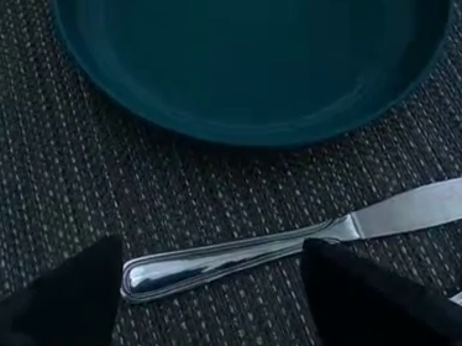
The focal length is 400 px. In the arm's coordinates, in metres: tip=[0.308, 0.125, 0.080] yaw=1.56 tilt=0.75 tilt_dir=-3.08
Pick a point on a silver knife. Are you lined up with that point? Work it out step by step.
Silver knife: at (163, 274)
Where the gripper would land, going straight down: (206, 294)
Error right in the image ≈ -0.020 m
Error up in the image ≈ 0.008 m
Image right, in the arm's axes = (cos(yaw), sin(yaw)) = (cos(1.56), sin(1.56)) = (0.011, 1.000)
Image up, in the arm's axes = (-sin(yaw), cos(yaw)) = (-1.000, 0.011)
Move = error right * image right + error up * image up = -0.020 * (0.011, 1.000) + 0.008 * (-1.000, 0.011) = (-0.008, -0.020) m
Target = tip + move = (0.308, 0.125) + (-0.008, -0.020) = (0.300, 0.105) m
Distance to move = sqrt((-0.008)^2 + (-0.020)^2) = 0.022 m
Lined up (within 0.02 m)? 0.022 >= 0.02, so no
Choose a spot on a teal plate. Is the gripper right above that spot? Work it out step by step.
Teal plate: at (253, 53)
Where the gripper would land, going straight down: (206, 294)
Error right in the image ≈ 0.029 m
Error up in the image ≈ 0.127 m
Image right, in the arm's axes = (cos(yaw), sin(yaw)) = (cos(1.56), sin(1.56)) = (0.011, 1.000)
Image up, in the arm's axes = (-sin(yaw), cos(yaw)) = (-1.000, 0.011)
Move = error right * image right + error up * image up = 0.029 * (0.011, 1.000) + 0.127 * (-1.000, 0.011) = (-0.127, 0.030) m
Target = tip + move = (0.308, 0.125) + (-0.127, 0.030) = (0.181, 0.155) m
Distance to move = sqrt((-0.127)^2 + 0.030^2) = 0.130 m
Lined up (within 0.02 m)? 0.130 >= 0.02, so no
